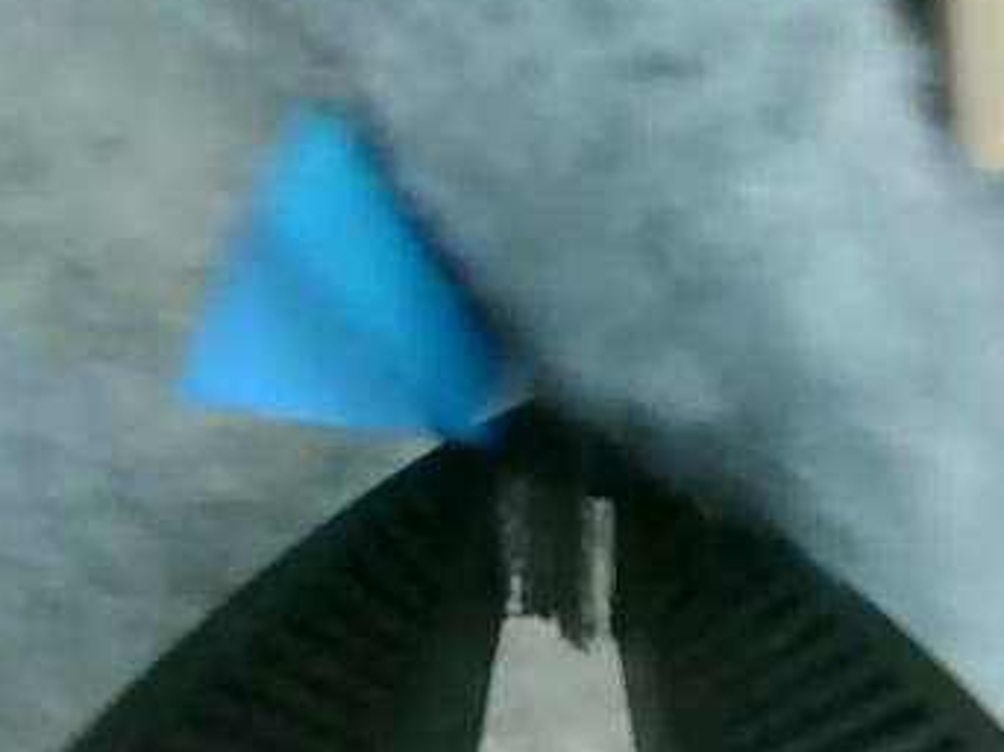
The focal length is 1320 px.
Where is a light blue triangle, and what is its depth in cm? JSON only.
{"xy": [339, 295], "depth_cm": 12.7}
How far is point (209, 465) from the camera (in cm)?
13.3
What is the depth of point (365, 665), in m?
0.091
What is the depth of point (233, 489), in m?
0.134
